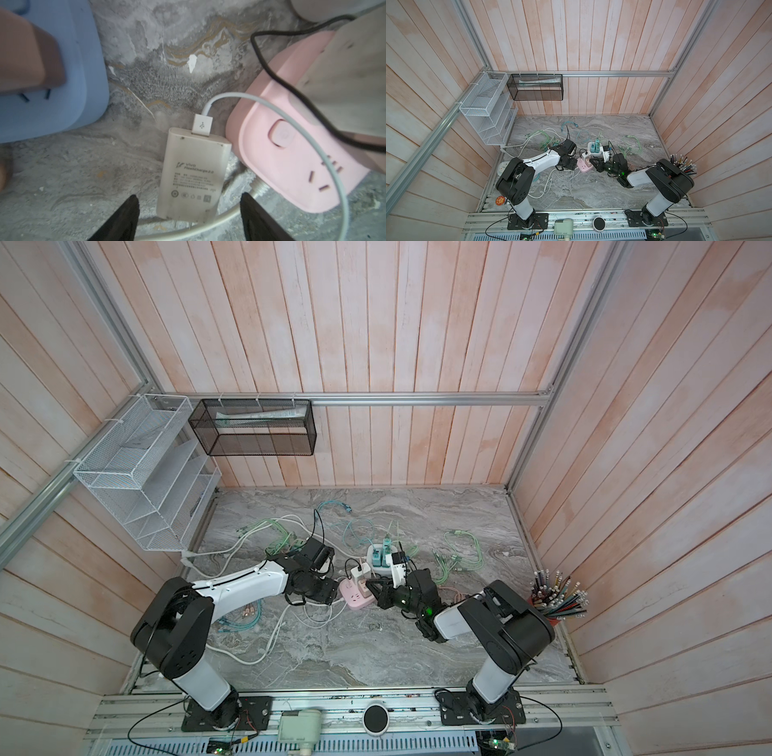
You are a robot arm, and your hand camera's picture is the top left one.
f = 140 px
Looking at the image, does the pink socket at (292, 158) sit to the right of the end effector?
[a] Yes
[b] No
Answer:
a
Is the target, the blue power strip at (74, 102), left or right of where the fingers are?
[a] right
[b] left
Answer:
b
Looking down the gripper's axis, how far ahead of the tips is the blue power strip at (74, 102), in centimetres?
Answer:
1.4 centimetres.
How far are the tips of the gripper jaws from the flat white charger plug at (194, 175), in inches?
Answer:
0.7 inches.
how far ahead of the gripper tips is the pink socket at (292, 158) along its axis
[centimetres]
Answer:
0.9 centimetres.
